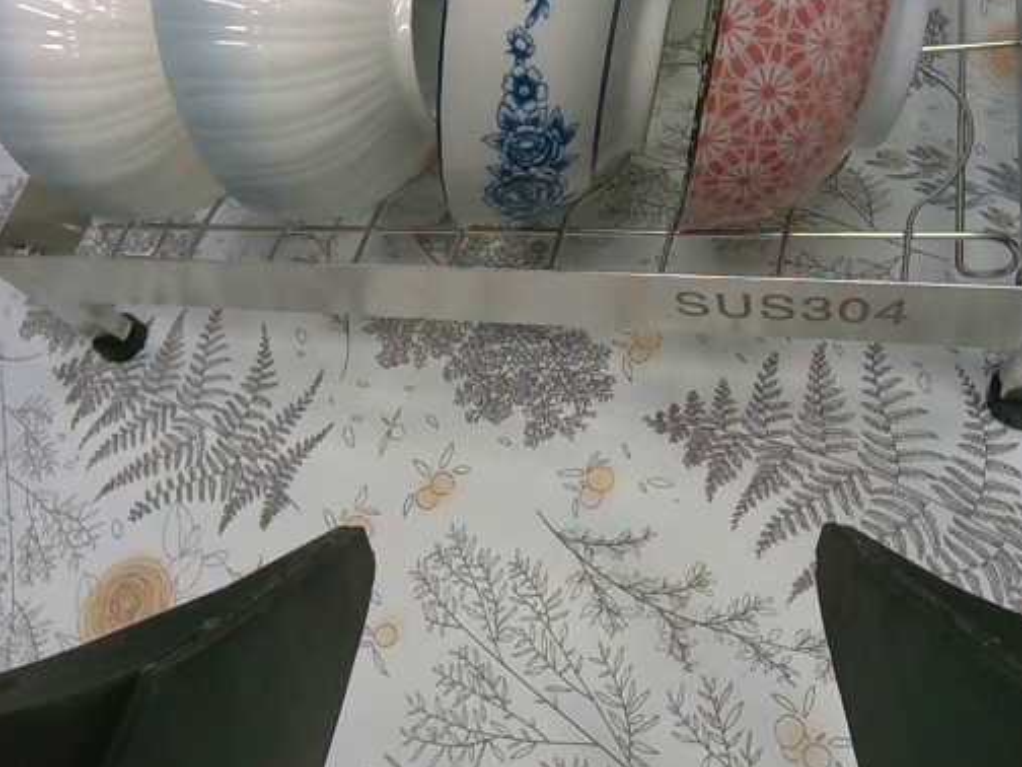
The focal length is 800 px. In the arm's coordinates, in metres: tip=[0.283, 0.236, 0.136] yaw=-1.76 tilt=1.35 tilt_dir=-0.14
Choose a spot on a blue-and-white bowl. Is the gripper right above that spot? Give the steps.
Blue-and-white bowl: pixel (528, 70)
Going straight down, the gripper lands at: (677, 671)
Offset right in the image ≈ -0.019 m
Offset up in the image ≈ 0.137 m
Image right, in the arm's axes = (cos(yaw), sin(yaw)) = (cos(-1.76), sin(-1.76)) = (-0.188, -0.982)
Image up, in the arm's axes = (-sin(yaw), cos(yaw)) = (0.982, -0.188)
Move = offset right × image right + offset up × image up = -0.019 × (-0.188, -0.982) + 0.137 × (0.982, -0.188) = (0.138, -0.007) m
New position = tip + move = (0.283, 0.236) + (0.138, -0.007) = (0.421, 0.229) m
Length of the move = √(0.138² + (-0.007)²) = 0.138 m
Lined up (within 0.02 m)? 0.138 ≥ 0.02, so no
